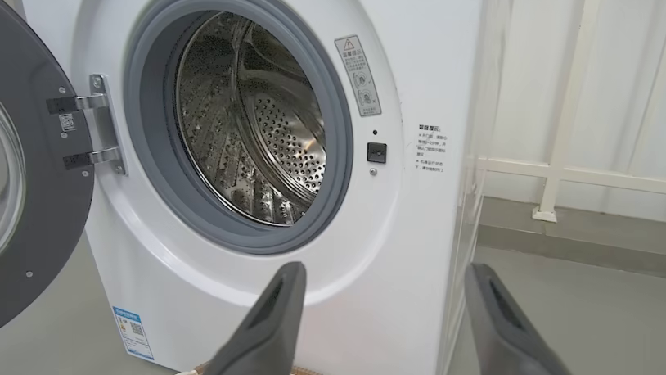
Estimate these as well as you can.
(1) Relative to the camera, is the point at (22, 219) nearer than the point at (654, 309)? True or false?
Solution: True.
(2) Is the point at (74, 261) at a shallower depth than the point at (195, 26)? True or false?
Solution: False.
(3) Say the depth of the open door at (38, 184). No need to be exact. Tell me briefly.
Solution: That's 21 inches.
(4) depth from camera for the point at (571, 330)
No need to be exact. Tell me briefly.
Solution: It's about 32 inches away.
